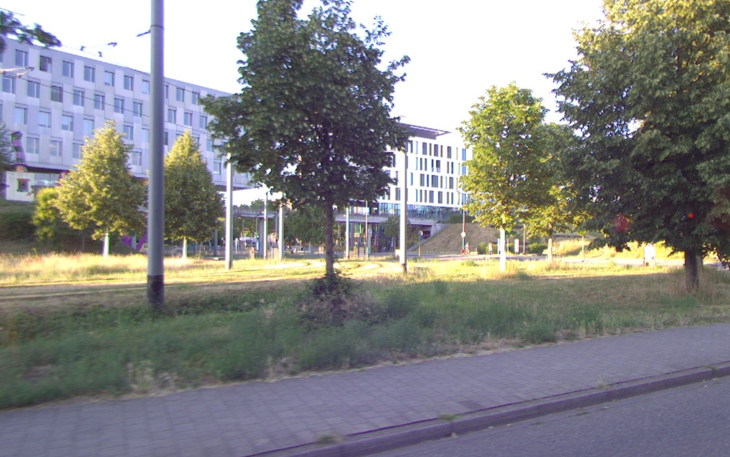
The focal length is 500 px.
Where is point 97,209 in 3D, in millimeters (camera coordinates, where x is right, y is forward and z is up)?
(-18581, 36708, 1259)

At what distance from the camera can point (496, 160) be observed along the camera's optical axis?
2291 centimetres

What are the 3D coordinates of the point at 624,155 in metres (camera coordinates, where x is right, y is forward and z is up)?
(6.99, 13.13, 1.89)

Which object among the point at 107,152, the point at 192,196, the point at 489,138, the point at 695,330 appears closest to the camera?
the point at 695,330

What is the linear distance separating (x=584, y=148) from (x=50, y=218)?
48.5 m

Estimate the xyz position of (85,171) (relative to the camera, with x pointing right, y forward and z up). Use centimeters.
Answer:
(-1907, 3616, 378)

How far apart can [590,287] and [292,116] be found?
1224cm

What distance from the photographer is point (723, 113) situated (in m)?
10.5

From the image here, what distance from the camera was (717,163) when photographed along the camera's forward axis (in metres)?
11.1

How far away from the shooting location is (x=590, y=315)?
26.8ft

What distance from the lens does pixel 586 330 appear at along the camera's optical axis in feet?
25.6

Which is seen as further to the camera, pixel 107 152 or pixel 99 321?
pixel 107 152

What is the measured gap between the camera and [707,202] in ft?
38.5

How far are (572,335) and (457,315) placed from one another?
2294 millimetres

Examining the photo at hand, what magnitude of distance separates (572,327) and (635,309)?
258 centimetres

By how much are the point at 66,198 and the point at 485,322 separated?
36.1 meters

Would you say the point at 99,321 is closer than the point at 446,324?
No

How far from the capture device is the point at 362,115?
9.08m

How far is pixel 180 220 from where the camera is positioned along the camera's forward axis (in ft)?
136

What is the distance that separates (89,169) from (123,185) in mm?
3026

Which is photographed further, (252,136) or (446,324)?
(252,136)

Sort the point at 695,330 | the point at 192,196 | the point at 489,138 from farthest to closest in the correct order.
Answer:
the point at 192,196 > the point at 489,138 > the point at 695,330

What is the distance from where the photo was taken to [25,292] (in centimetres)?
1158
